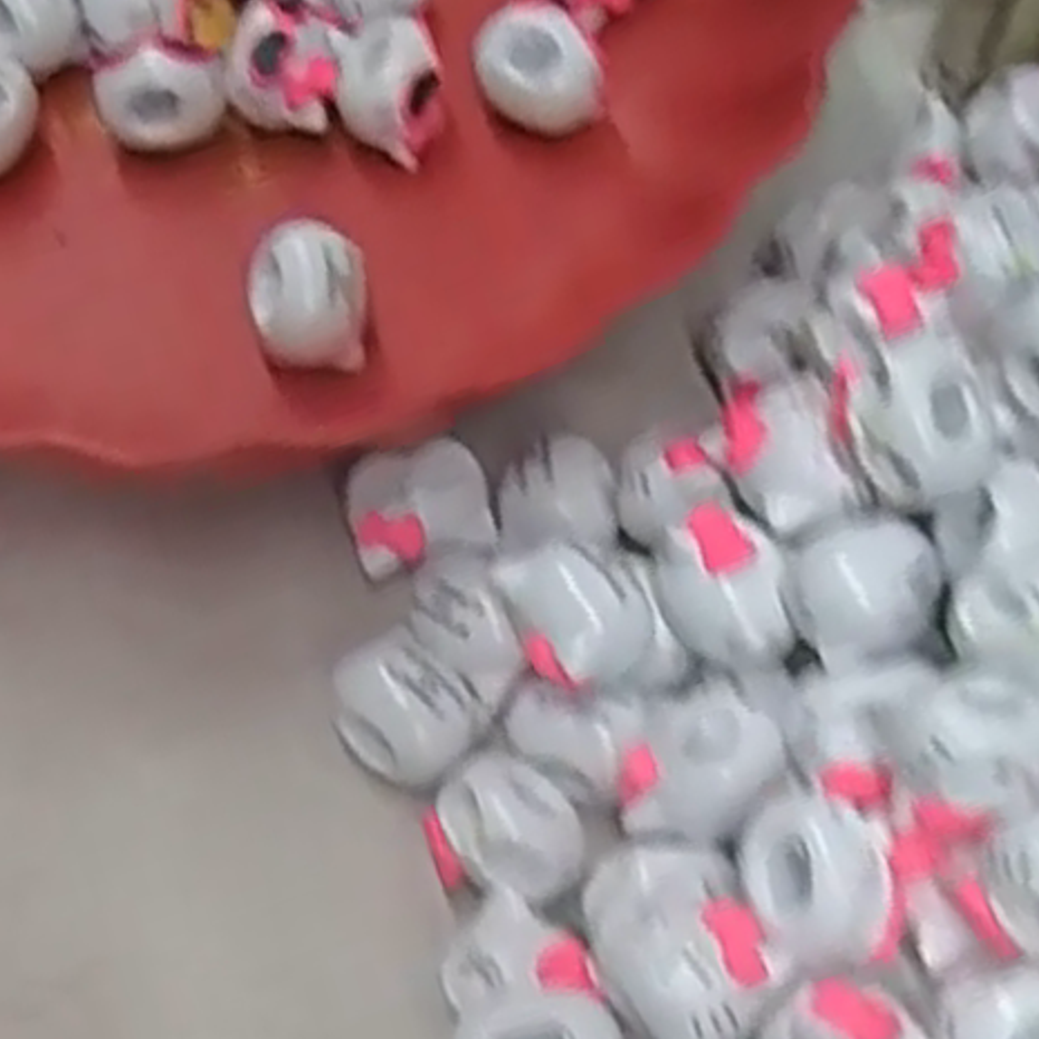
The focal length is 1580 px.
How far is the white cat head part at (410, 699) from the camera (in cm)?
27.1
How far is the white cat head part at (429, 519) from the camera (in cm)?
28.3
